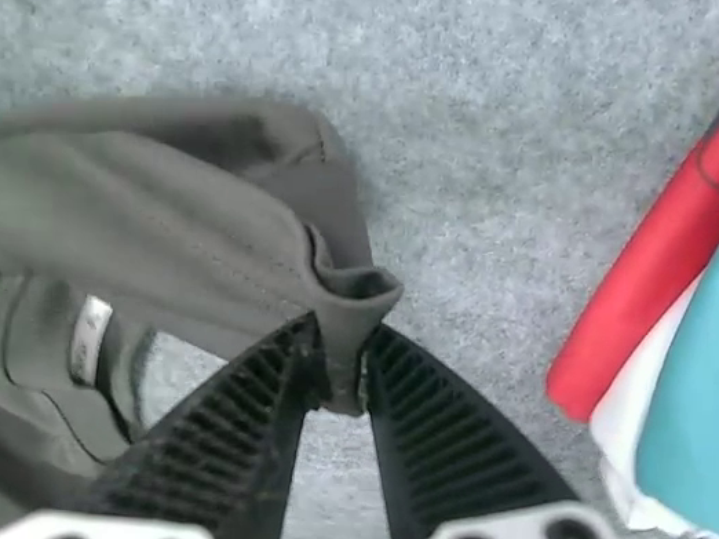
shallower of the surface at [546, 144] and the surface at [714, 423]:
The surface at [714, 423].
the surface at [489, 160] vs the surface at [379, 309] farther:
The surface at [489, 160].
the surface at [500, 123] depth estimate:
19 cm.
depth reading for the surface at [13, 379]:
22 cm.
the surface at [126, 348] observed depth:
22 cm.
direct distance the surface at [546, 144]–the surface at [379, 309]:
10 cm.
